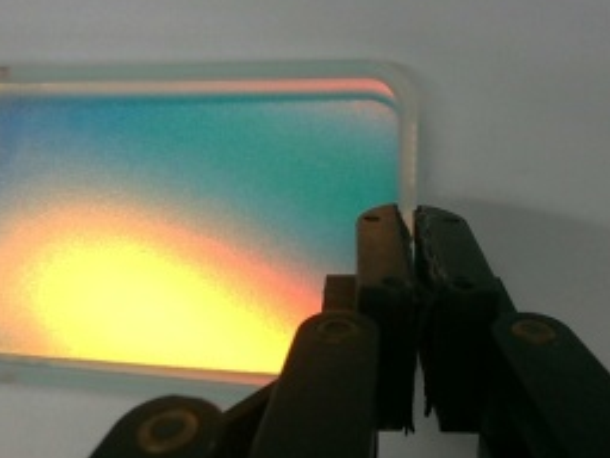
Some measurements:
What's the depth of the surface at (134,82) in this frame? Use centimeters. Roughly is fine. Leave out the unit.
13
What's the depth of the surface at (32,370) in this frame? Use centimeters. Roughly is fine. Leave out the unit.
14
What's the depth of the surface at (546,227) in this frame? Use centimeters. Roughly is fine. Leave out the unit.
10
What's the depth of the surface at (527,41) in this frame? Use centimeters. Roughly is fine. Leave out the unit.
11
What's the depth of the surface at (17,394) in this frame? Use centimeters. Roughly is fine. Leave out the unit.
14
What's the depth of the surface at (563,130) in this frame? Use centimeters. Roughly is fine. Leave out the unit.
10
